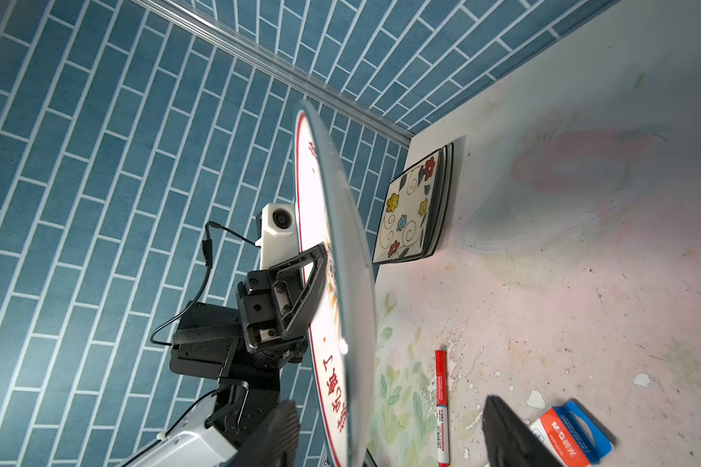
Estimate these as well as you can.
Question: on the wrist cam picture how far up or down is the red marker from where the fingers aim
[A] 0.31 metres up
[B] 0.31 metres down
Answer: B

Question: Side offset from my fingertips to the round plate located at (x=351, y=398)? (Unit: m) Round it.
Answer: 0.01 metres left

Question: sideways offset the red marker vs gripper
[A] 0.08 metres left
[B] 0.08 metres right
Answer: B

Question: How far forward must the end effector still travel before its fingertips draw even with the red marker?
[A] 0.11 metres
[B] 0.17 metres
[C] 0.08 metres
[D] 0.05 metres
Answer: B

